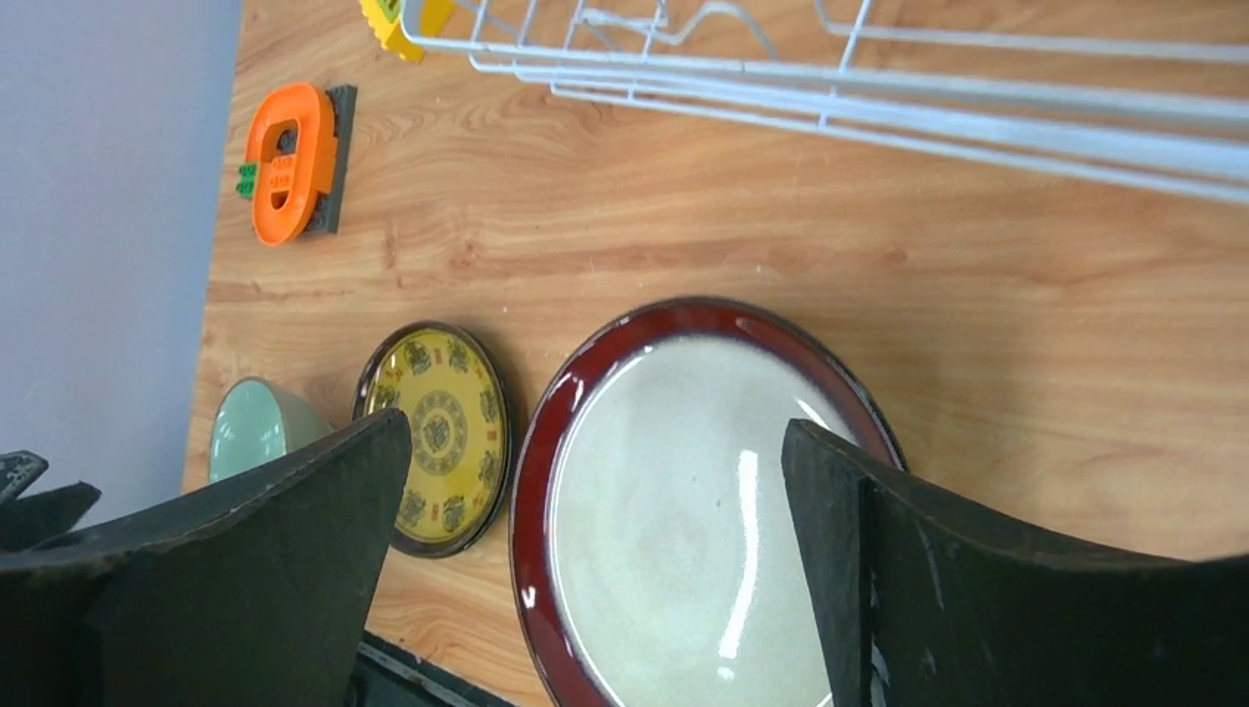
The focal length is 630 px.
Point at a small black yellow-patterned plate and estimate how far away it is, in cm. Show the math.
Location: (430, 374)
Edges: (405, 328), (472, 543)
Span in the image = sqrt((472 - 405)**2 + (543 - 328)**2) = 225 px
Actual span ~ 15.0 cm
Distance from the camera = focal length * actual span / span in the image = 630 * 15.0 / 225 = 42.0 cm
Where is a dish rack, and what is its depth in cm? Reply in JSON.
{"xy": [1155, 143], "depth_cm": 22.0}
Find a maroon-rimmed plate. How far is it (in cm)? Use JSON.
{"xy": [657, 566], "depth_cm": 27.8}
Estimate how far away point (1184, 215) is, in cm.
21.9
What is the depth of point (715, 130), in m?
0.332
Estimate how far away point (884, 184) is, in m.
0.280
